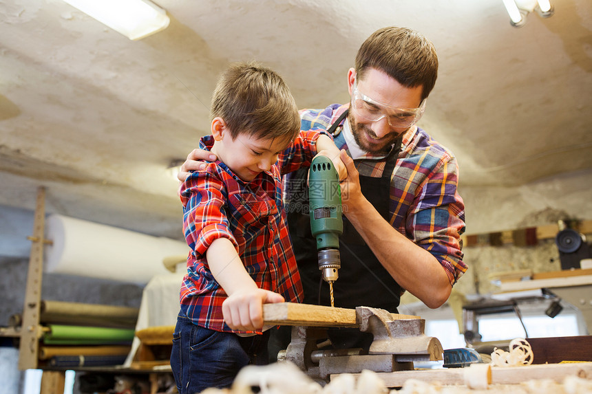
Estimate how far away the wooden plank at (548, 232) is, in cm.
535.5
